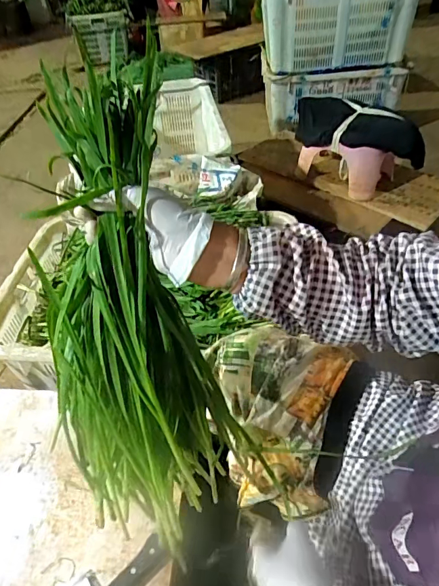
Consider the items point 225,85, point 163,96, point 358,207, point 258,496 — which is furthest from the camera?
point 225,85

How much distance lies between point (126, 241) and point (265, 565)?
369 mm

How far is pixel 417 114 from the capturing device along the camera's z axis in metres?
2.20

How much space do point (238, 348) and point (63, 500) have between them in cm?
36.0

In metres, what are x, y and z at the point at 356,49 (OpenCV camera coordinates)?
(0.588, -1.050, 1.738)

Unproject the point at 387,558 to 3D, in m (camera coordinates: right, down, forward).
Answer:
(0.170, 0.268, 0.407)

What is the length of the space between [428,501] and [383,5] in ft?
6.28

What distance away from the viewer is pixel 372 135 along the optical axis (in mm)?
1269

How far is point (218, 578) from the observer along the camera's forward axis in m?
0.70

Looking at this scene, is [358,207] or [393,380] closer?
[393,380]

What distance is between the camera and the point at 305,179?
1408 mm

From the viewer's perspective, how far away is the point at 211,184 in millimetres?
1096

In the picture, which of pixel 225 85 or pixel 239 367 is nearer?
pixel 239 367

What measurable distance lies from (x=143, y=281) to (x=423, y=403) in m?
0.40

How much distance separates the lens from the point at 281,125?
1921mm

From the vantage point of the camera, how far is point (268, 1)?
1375 millimetres

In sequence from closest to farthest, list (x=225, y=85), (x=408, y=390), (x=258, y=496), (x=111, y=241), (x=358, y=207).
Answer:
(x=111, y=241) → (x=408, y=390) → (x=258, y=496) → (x=358, y=207) → (x=225, y=85)

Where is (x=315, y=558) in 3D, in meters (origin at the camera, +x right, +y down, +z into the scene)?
(0.098, 0.271, 0.413)

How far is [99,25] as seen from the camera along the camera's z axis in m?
2.35

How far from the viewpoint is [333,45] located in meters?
1.71

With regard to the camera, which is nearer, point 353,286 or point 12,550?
point 353,286

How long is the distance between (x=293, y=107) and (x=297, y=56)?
7.98 inches

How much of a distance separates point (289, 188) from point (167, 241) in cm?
107.0
